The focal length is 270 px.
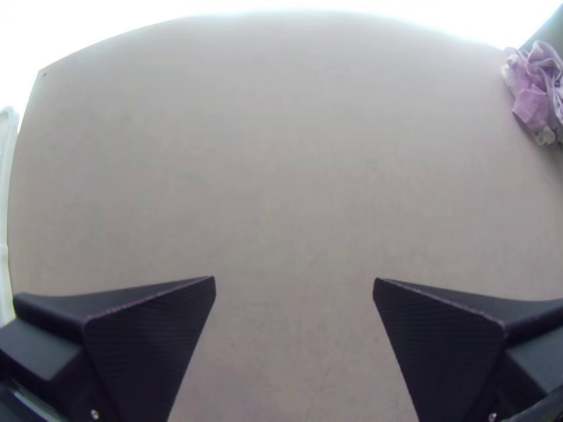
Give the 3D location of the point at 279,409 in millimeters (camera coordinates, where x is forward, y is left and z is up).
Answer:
(188, 4, -172)

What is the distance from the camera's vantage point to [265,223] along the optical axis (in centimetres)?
23.8

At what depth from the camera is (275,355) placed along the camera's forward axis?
204 mm

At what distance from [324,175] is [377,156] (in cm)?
7.0

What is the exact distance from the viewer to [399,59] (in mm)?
349

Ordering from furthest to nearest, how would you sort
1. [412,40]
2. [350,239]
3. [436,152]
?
1. [412,40]
2. [436,152]
3. [350,239]

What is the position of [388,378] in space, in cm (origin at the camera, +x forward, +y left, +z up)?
(20.7, -10.1, -16.0)

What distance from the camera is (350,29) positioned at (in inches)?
13.91

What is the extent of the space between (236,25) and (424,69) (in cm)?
30.3

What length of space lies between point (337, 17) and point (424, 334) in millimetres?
469

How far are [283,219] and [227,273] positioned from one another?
0.224 ft

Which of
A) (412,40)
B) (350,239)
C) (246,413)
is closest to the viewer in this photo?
(246,413)

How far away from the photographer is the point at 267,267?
0.745ft

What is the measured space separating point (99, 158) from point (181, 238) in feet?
0.432

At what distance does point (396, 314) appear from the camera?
85 mm

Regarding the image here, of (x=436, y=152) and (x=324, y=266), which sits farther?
(x=436, y=152)

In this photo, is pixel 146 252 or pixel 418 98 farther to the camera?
pixel 418 98

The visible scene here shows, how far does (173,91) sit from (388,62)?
0.995 ft

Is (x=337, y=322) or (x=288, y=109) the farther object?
(x=288, y=109)

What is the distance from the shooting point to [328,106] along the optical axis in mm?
290

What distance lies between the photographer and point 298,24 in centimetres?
33.7

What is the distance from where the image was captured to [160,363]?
2.58 inches

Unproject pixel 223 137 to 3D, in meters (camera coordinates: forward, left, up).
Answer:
(0.259, 0.058, 0.073)
